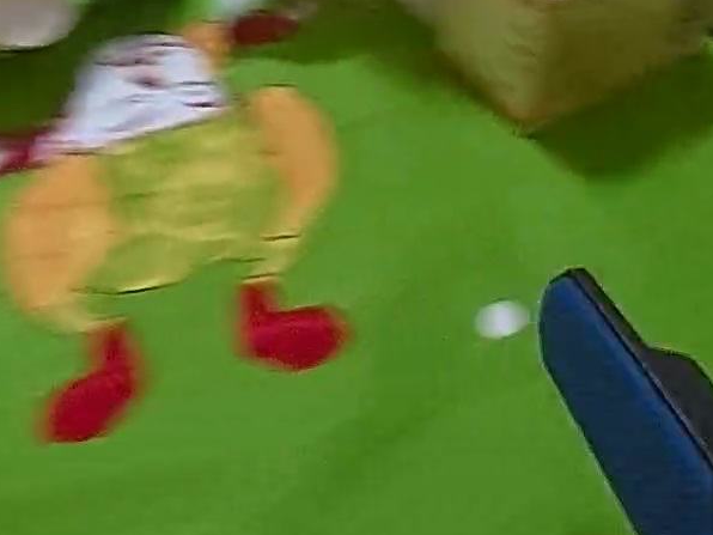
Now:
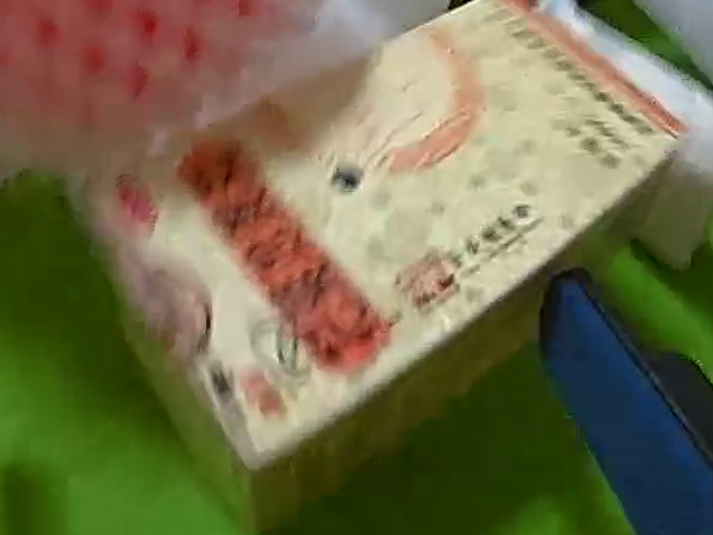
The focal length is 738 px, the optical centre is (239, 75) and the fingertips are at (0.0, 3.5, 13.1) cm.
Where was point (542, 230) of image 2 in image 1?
out of view
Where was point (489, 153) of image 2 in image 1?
out of view
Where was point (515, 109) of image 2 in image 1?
out of view
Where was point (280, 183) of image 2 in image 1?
out of view
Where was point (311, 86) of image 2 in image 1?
out of view
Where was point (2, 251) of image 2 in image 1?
[357, 19]
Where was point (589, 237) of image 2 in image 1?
out of view
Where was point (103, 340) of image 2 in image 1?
[429, 54]
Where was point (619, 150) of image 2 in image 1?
out of view
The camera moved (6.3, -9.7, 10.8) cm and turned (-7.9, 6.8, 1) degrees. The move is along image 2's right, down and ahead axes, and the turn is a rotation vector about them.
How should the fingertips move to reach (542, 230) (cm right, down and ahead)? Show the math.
Same point in image 1: out of view, so can't triangulate
Depth ≈ 10.4 cm
Right of the camera ≈ 4.6 cm
Down from the camera ≈ 2.4 cm
Offset = (right, down, depth) - fingertips = (4.6, 2.4, 10.4) - (0.0, 3.5, 13.1) = (4.6, -1.1, -2.7) cm
Between the fingers? no
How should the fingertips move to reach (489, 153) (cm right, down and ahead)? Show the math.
Same point in image 1: out of view, so can't triangulate
Depth ≈ 11.4 cm
Right of the camera ≈ 4.1 cm
Down from the camera ≈ 1.3 cm
Offset = (right, down, depth) - fingertips = (4.1, 1.3, 11.4) - (0.0, 3.5, 13.1) = (4.1, -2.2, -1.7) cm
Between the fingers? no
